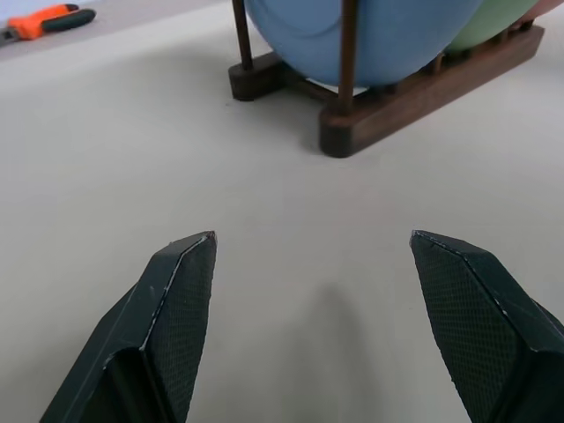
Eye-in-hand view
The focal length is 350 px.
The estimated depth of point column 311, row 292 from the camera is 12.5 centimeters.
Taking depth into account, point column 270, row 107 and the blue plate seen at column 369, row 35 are 9.3 centimeters apart.
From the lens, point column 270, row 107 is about 23.2 centimeters away.
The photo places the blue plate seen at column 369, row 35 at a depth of 15.1 centimeters.
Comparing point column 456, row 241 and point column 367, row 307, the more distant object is point column 367, row 307.
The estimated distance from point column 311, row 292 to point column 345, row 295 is 1.2 centimeters.
